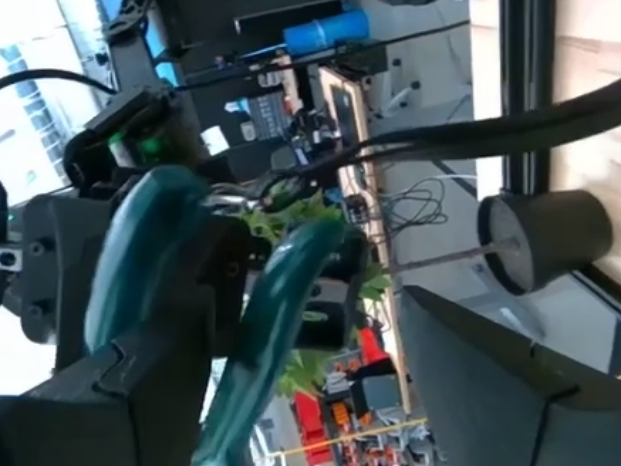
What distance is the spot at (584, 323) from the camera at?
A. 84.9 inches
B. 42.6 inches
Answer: A. 84.9 inches
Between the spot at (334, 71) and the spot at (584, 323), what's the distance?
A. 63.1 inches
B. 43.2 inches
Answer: A. 63.1 inches
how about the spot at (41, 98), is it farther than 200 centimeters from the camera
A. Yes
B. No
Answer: A. Yes
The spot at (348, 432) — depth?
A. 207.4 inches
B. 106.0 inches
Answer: B. 106.0 inches
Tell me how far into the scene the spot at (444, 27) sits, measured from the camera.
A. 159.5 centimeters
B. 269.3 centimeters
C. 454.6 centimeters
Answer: B. 269.3 centimeters
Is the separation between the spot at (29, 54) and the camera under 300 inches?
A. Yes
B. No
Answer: A. Yes
